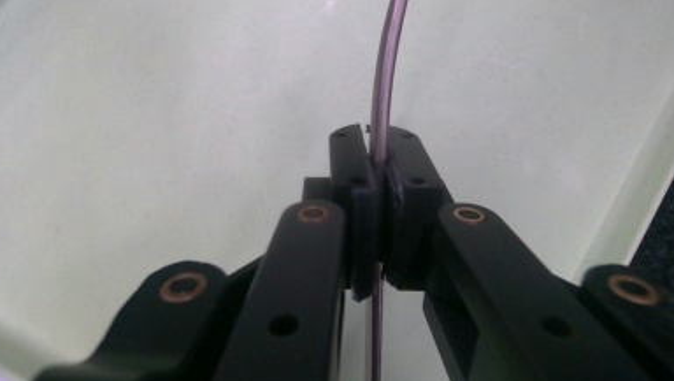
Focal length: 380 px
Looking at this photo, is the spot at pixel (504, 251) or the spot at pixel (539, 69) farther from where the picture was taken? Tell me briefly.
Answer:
The spot at pixel (539, 69) is further away.
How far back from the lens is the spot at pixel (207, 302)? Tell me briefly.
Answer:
About 5.9 cm from the camera.
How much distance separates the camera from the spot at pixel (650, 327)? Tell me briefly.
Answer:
It's 5.4 cm away.
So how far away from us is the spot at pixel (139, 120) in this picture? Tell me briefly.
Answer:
Approximately 14.5 cm.
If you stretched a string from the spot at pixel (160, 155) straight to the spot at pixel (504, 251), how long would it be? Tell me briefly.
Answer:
12.6 cm or so.
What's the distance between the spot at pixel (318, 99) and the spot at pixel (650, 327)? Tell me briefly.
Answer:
About 12.7 cm.
